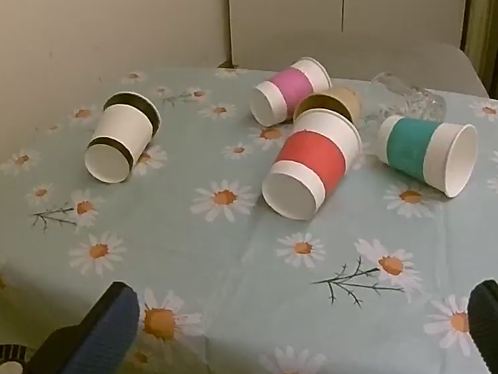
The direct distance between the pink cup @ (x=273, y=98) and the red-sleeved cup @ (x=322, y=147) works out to 0.15 m.
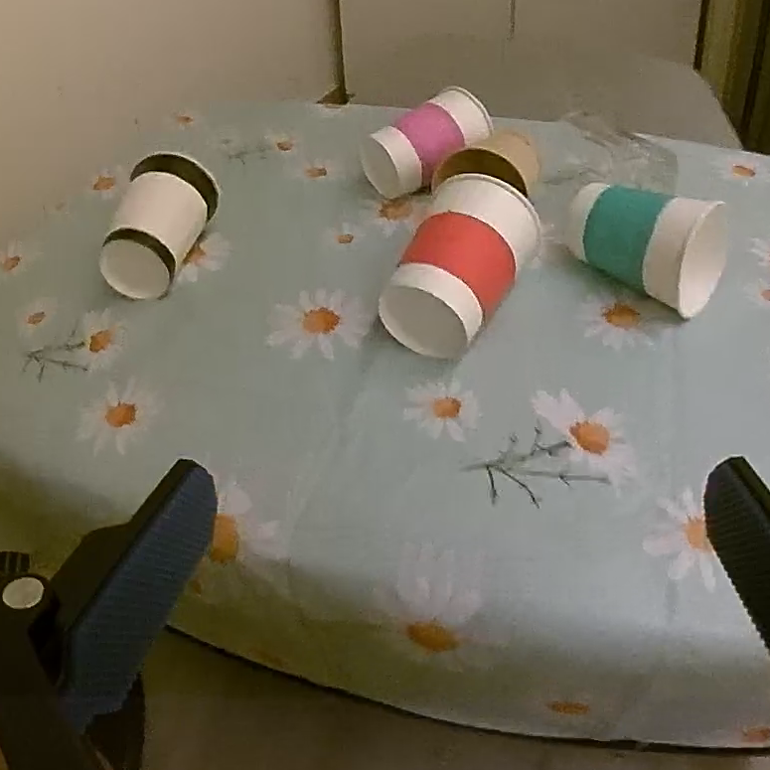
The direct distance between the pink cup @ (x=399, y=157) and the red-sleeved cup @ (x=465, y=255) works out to 0.16 m.
